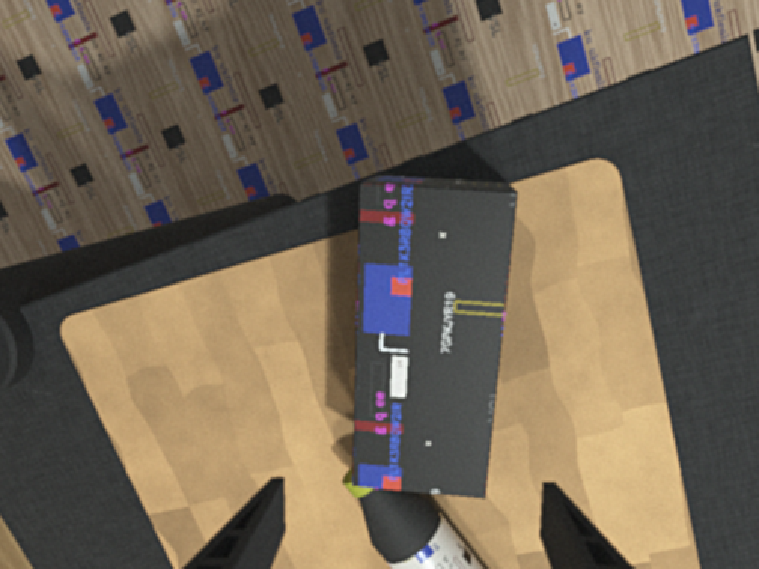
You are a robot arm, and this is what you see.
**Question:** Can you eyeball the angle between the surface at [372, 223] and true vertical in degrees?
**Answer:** 90 deg

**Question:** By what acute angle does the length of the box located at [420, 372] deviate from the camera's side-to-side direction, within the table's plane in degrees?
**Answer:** 88 deg

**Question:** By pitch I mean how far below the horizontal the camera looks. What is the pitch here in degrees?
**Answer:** 74 deg

